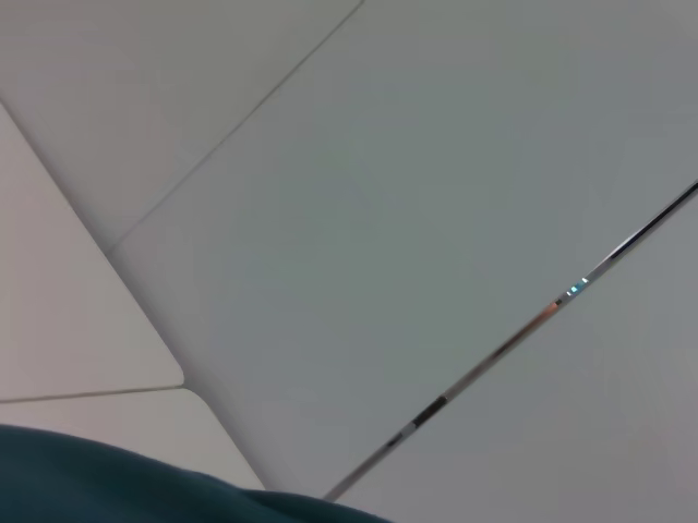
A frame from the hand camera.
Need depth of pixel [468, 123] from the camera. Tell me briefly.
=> 67.1 cm.
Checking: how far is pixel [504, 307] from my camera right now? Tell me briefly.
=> Somewhere near 65.0 cm.
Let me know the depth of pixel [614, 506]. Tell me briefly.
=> The camera is 60.9 cm from pixel [614, 506].
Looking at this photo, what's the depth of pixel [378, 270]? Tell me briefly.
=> Roughly 69.2 cm.
